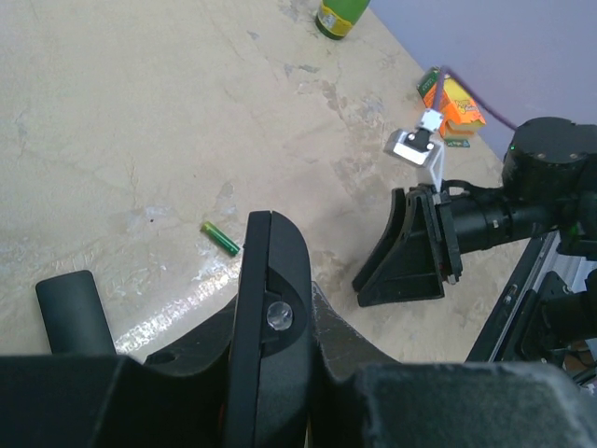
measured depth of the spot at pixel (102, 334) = 27.3 centimeters.
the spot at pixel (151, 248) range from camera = 32.8 centimeters.
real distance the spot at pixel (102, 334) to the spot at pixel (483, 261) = 50.2 centimeters.
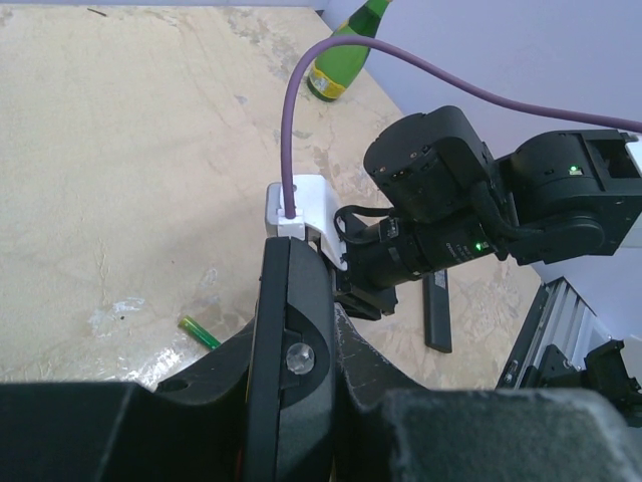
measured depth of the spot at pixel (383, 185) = 25.6 centimeters.
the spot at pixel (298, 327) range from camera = 6.3 centimeters.
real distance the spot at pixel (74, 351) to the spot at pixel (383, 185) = 26.3 centimeters.
